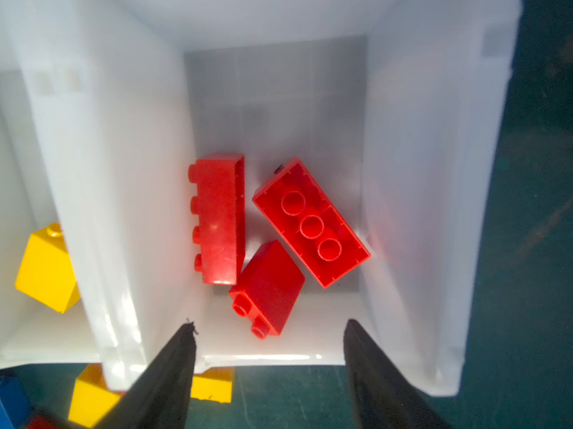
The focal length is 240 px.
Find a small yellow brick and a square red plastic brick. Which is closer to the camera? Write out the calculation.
Small yellow brick: at (94, 400), depth ≈ 16.6 cm
Square red plastic brick: at (292, 201), depth ≈ 12.7 cm
Comparison: 12.7 < 16.6
Answer: square red plastic brick
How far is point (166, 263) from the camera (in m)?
0.106
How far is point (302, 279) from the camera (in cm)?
15.0
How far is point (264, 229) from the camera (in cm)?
15.6
